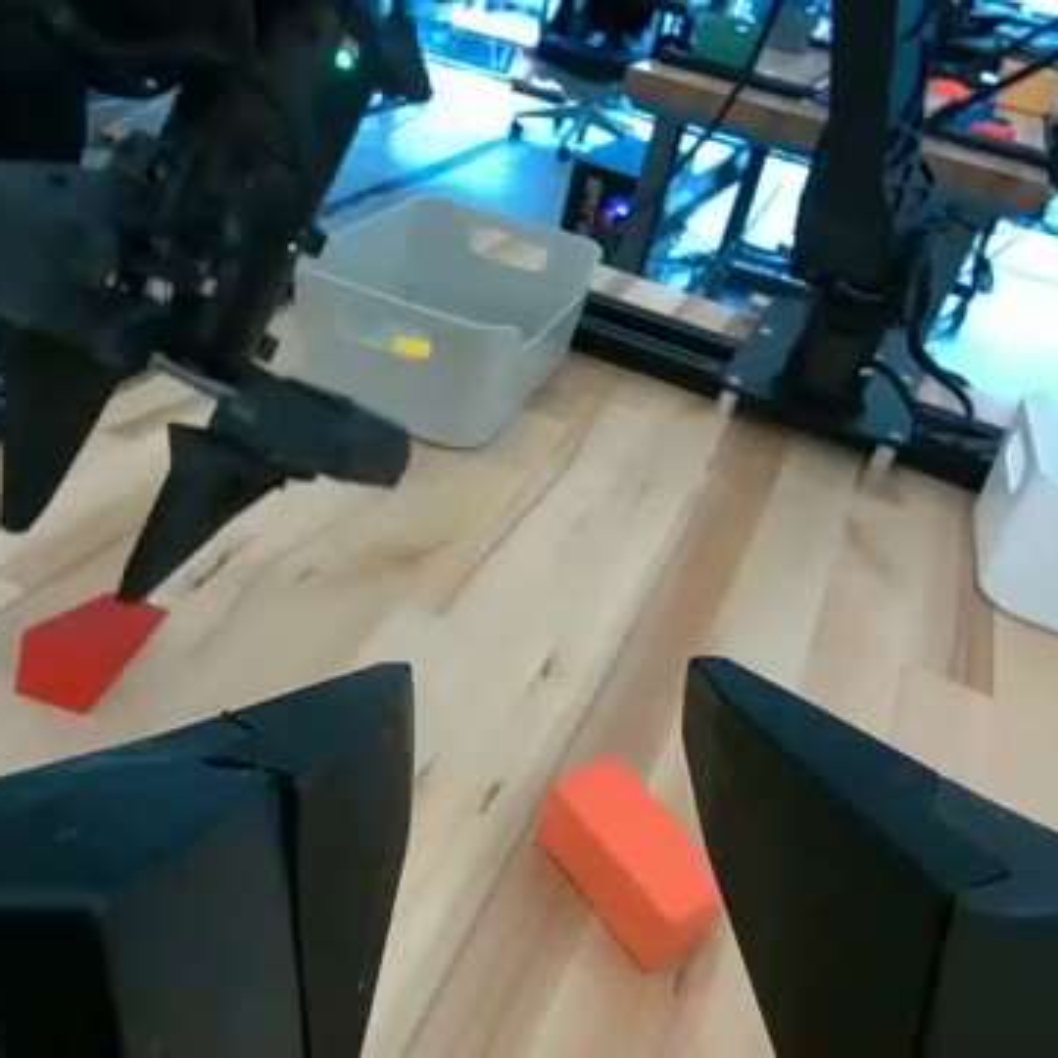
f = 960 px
The distance from the camera to the orange block near <639, 868> is 12in.
